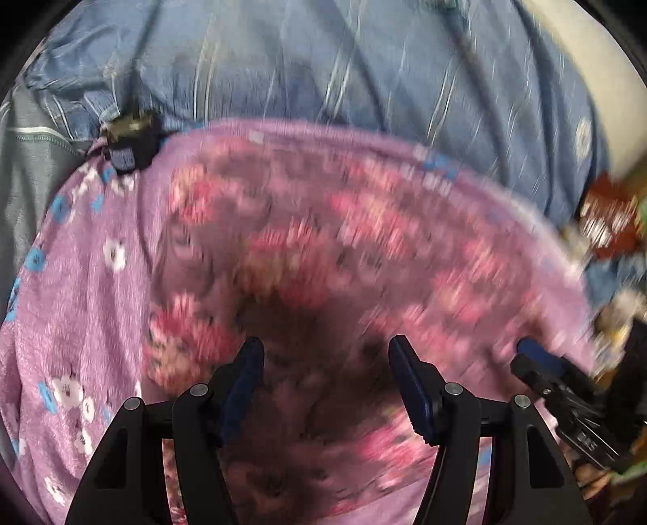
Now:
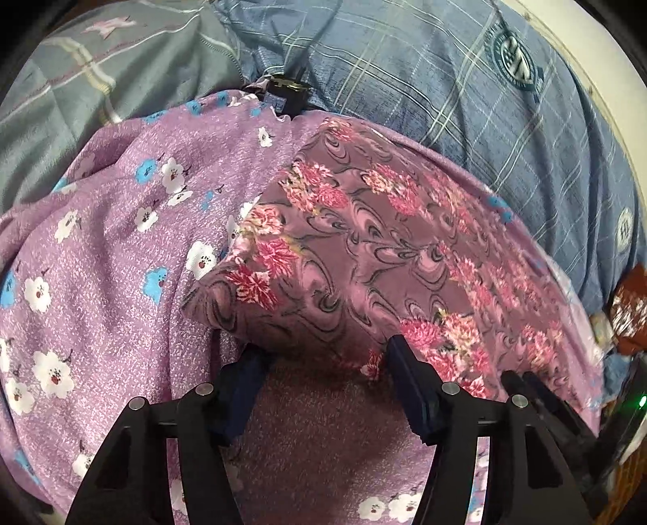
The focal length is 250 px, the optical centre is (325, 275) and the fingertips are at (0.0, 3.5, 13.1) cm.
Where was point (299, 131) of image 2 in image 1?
[150, 208]
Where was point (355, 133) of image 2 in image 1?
[215, 183]
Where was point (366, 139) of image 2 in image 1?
[231, 190]
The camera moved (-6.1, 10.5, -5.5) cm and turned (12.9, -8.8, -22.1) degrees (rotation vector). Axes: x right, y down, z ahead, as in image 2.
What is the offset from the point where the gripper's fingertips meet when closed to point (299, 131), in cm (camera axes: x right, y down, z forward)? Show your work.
In image 1: (150, 208)
Lens distortion: large, but it mostly cancels out here
Corrected for the turn = (150, 208) rotated by (-12.9, 8.8, 22.1) degrees = (231, 222)
Parallax in y = 222 - 131 = 91 px
Pixels from centre = 222 - 275 = -53 px
Depth = (focal length * move down - pixels from centre * move ahead) / parallax = (250 * 10.5 - (-53) * (-5.5)) / 91 = (2625 - 291.5) / 91 = 2333.5 / 91 = 25.6 cm
Right of the camera: about -3.1 cm
Down from the camera: about -16.9 cm
From the fingertips = (right, down, depth) - fingertips = (-3.1, -16.9, 25.6) - (0.0, 3.5, 13.1) = (-3.1, -20.4, 12.5) cm
Is that point where the fingertips would close? no
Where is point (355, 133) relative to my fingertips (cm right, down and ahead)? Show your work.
In image 1: (215, 183)
Lens distortion: too large to triangulate
Estimated depth: about 22.9 cm
Right of the camera: about 3.2 cm
Down from the camera: about -15.0 cm
From the fingertips = (right, down, depth) - fingertips = (3.2, -15.0, 22.9) - (0.0, 3.5, 13.1) = (3.2, -18.5, 9.8) cm
Is that point where the fingertips would close? no
